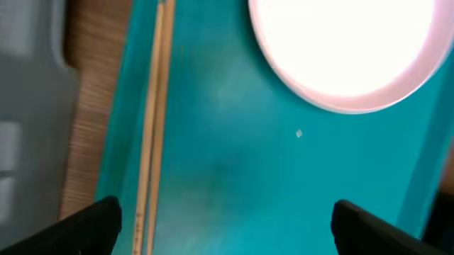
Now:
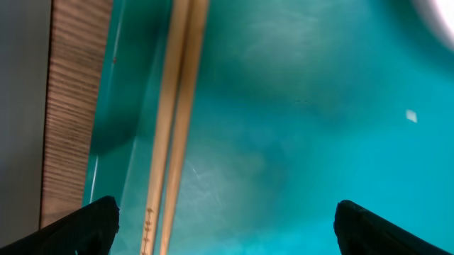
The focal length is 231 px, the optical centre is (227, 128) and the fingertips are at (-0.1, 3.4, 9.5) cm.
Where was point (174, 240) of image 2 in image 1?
[156, 238]
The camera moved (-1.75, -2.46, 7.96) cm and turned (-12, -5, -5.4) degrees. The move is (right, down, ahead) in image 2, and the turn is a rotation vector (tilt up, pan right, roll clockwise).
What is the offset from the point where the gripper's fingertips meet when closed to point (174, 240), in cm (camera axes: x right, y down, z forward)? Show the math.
Same point in image 1: (156, 238)
Lens distortion: small
Without the rotation = (156, 238) rotated by (12, 5, 5.4) degrees = (175, 176)
Disparity in y = 176 - 240 = -64 px
Pixels from centre = 176 - 128 = 48 px
Depth = (focal length * move down - pixels from centre * move ahead) / disparity = (231 * (-2.46) - 48 * 7.96) / (-64) = (-568.26 - 382.08) / (-64) = -950.34 / (-64) = 14.8 cm
Right of the camera = (x - centre x) * depth / focal length = (174 - 227) * 14.8 / 231 = -3.4 cm
Down from the camera = (y - centre y) * depth / focal length = (240 - 128) * 14.8 / 231 = 7.2 cm
Offset = (right, down, depth) - fingertips = (-3.4, 7.2, 14.8) - (-0.1, 3.4, 9.5) = (-3.3, 3.8, 5.3) cm
Between the fingers? no
